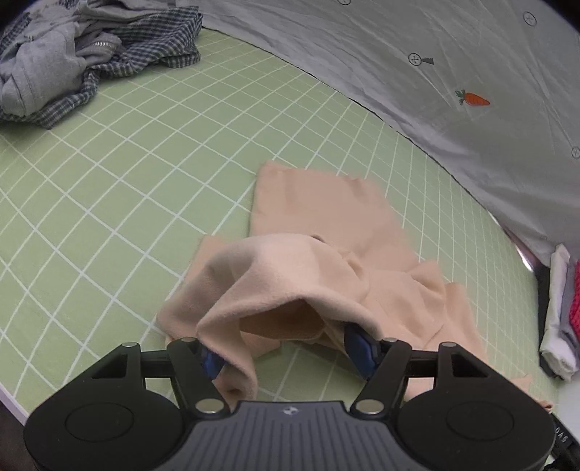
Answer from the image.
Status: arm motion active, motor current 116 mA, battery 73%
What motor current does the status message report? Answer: 116 mA
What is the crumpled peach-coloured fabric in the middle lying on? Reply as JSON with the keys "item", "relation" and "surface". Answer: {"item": "peach-coloured fabric", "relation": "on", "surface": "green sheet with white lines"}
Find the real distance, not the image one, between the spot at <435, 72> and the spot at <127, 174>. Use cm. Format: JSON Answer: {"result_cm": 54}
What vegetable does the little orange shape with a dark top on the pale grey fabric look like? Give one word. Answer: carrot
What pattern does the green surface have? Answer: White grid lines
